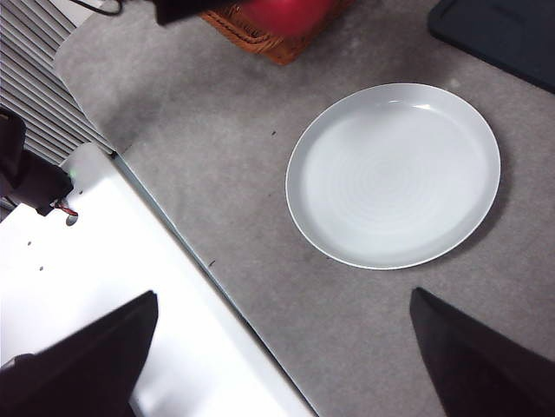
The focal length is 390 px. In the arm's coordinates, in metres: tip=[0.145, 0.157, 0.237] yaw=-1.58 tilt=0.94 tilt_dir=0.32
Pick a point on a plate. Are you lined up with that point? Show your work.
Plate: pixel (392, 178)
Going straight down, the gripper lands at: (394, 373)
Gap right in the image ~ 0.019 m
Gap up in the image ~ 0.164 m
Image right, in the arm's axes = (cos(yaw), sin(yaw)) = (cos(-1.58), sin(-1.58)) = (-0.009, -1.000)
Image up, in the arm's axes = (-sin(yaw), cos(yaw)) = (1.000, -0.009)
Move = gap right * image right + gap up * image up = 0.019 * (-0.009, -1.000) + 0.164 * (1.000, -0.009) = (0.164, -0.020) m
New position = tip + move = (0.145, 0.157) + (0.164, -0.020) = (0.309, 0.137) m
Length of the move = sqrt(0.164**2 + (-0.020)**2) = 0.165 m
Lined up (within 0.02 m)? 0.165 >= 0.02, so no
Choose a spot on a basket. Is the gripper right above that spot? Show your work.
Basket: pixel (282, 49)
Going straight down, the gripper lands at: (394, 373)
Gap right in the image ~ -0.076 m
Gap up in the image ~ 0.334 m
Image right, in the arm's axes = (cos(yaw), sin(yaw)) = (cos(-1.58), sin(-1.58)) = (-0.009, -1.000)
Image up, in the arm's axes = (-sin(yaw), cos(yaw)) = (1.000, -0.009)
Move = gap right * image right + gap up * image up = -0.076 * (-0.009, -1.000) + 0.334 * (1.000, -0.009) = (0.335, 0.073) m
New position = tip + move = (0.145, 0.157) + (0.335, 0.073) = (0.480, 0.230) m
Length of the move = sqrt(0.335**2 + 0.073**2) = 0.343 m
Lined up (within 0.02 m)? 0.343 >= 0.02, so no
